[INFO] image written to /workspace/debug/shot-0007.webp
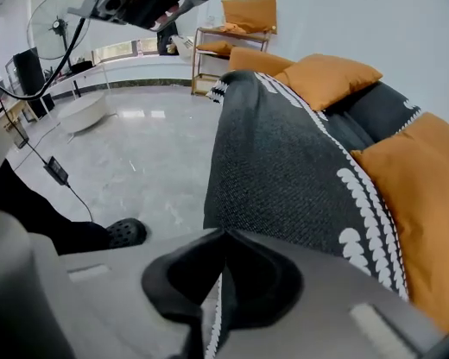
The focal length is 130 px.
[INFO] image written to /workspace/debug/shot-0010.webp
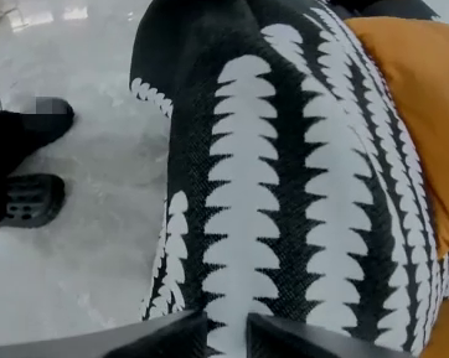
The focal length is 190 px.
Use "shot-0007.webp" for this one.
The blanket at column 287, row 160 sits 22cm from the camera.
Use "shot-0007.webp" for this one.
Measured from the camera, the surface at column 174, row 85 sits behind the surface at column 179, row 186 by 76cm.
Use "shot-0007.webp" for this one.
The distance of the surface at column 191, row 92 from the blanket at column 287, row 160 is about 149cm.
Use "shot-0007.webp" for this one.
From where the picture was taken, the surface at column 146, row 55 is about 105cm away.
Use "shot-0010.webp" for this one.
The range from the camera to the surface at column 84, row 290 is 32cm.
